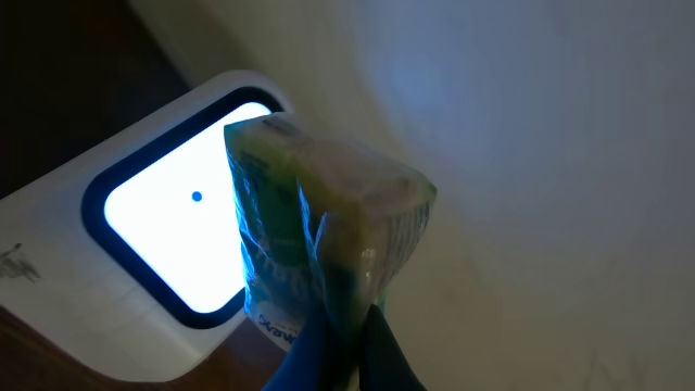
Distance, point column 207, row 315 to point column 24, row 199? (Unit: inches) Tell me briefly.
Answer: Straight line: 2.9 inches.
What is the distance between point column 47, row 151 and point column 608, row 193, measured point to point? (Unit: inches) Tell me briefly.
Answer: It comes to 10.5 inches.
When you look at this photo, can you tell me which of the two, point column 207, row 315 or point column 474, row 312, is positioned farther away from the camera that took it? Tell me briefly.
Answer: Point column 474, row 312 is more distant.
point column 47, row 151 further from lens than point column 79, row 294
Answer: Yes
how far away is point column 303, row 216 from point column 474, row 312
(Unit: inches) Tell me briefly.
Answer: My estimate is 9.2 inches.
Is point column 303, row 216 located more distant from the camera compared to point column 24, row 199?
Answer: No
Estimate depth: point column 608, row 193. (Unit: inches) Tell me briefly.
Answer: It's 6.8 inches away.
